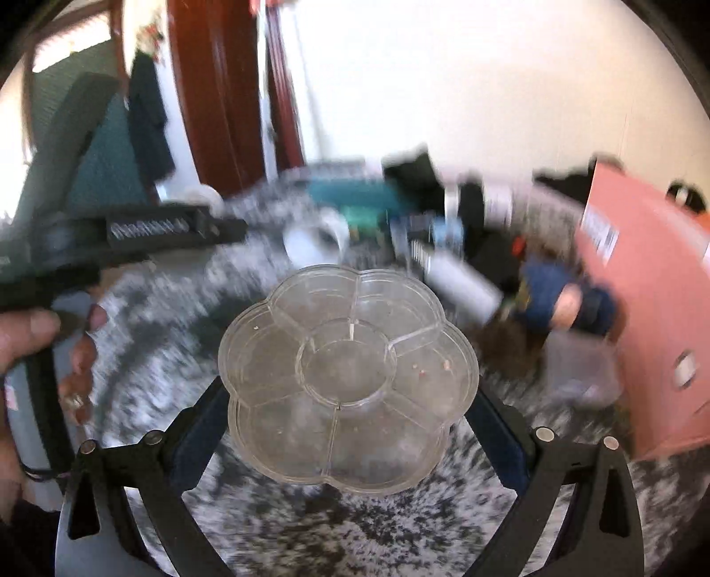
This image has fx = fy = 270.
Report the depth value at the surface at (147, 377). 19.9 cm
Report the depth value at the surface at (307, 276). 11.3 cm
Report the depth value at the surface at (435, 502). 11.8 cm
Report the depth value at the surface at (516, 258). 23.7 cm
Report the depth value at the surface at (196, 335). 23.7 cm
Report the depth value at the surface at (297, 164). 94.8 cm
